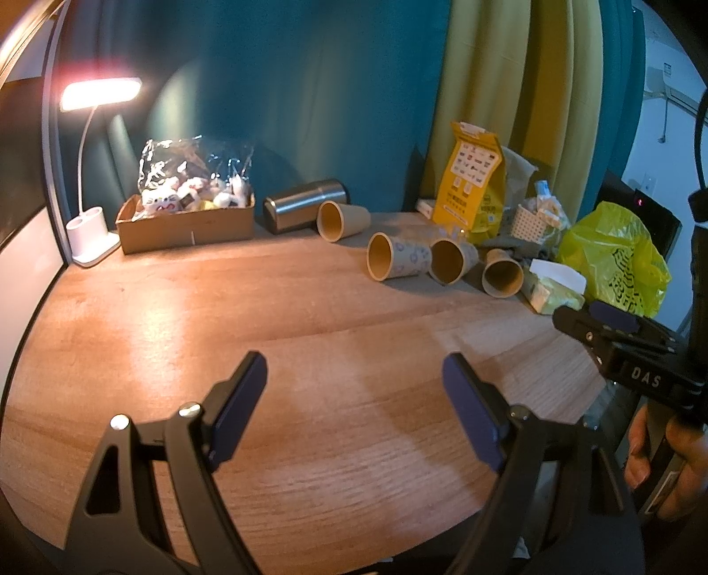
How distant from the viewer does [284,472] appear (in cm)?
17.6

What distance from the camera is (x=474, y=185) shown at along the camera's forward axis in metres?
0.503

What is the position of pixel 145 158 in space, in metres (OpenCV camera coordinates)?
(-0.369, -0.225, 0.334)

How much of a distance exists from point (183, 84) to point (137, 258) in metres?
0.324

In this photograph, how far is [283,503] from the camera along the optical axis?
0.154 m

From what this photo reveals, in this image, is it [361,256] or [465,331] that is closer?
[465,331]

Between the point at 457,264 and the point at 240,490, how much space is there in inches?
16.95

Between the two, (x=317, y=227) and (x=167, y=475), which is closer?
(x=167, y=475)

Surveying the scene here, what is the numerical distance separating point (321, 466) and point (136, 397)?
19.4cm

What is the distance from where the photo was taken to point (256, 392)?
103mm

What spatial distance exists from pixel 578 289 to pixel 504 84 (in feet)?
1.834

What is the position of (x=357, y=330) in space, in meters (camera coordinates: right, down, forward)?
(0.005, 0.055, 0.325)

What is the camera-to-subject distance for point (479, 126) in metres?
0.569

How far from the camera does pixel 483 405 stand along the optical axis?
0.256ft

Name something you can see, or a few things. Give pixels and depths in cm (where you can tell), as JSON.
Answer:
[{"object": "wooden table", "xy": [310, 336], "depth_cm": 30.5}, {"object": "lit lamp", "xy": [100, 93]}, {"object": "steel tumbler", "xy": [305, 206], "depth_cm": 48.1}]

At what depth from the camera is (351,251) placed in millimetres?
477

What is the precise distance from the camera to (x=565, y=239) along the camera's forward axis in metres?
0.445

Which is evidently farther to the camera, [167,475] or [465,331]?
[465,331]
